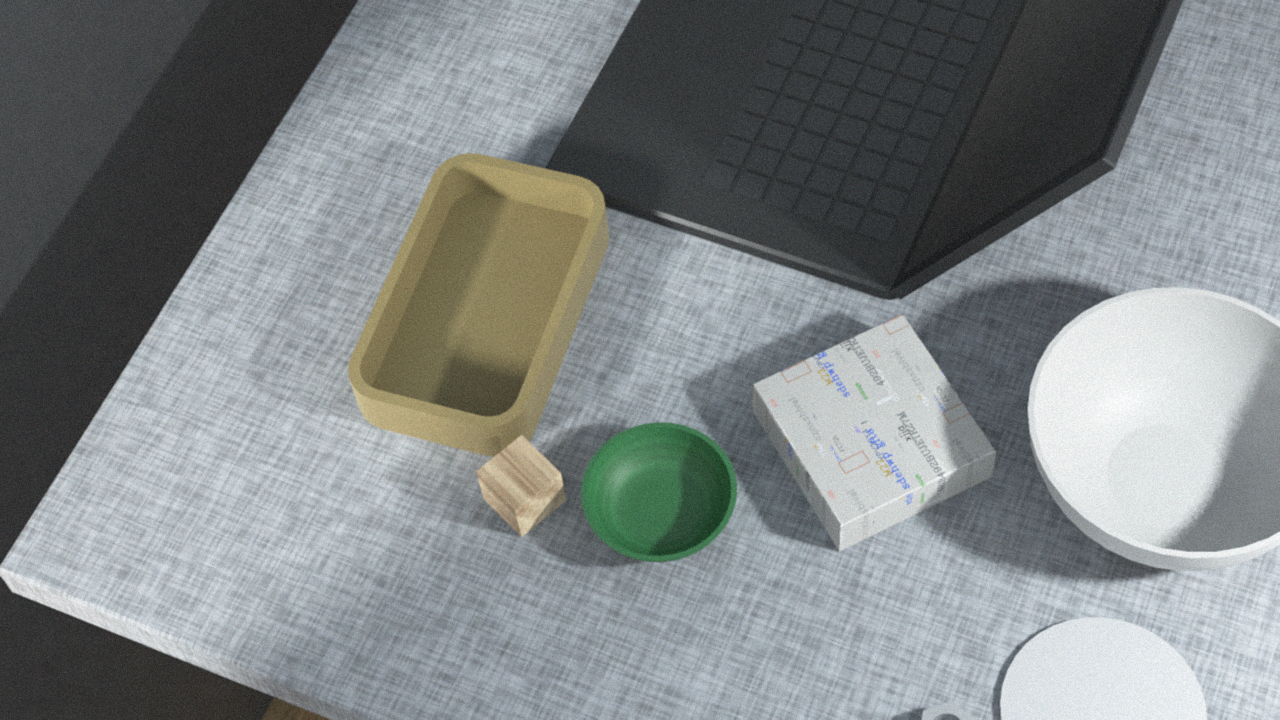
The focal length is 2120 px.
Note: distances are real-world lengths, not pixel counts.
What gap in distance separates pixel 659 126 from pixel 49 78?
35.7 centimetres

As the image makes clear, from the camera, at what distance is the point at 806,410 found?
1.101 metres

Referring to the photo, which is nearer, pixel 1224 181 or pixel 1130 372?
pixel 1130 372

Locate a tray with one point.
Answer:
[480,304]

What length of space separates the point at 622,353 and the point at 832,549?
163 mm

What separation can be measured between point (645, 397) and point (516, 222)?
13.7cm

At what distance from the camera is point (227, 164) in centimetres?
147.8

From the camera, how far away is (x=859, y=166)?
1199 mm

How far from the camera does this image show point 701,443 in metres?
1.105

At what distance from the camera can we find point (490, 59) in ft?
4.175

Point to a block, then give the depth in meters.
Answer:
(521,485), 1.087 meters

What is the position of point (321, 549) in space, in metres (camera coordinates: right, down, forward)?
(-0.167, 0.099, 1.110)

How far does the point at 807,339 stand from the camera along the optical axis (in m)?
1.157

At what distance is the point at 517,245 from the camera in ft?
3.930

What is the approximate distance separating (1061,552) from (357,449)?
37.4cm

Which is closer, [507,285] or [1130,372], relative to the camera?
[1130,372]

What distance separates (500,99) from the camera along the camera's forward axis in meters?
1.256

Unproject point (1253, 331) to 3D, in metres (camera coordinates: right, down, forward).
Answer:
(0.313, -0.015, 1.082)
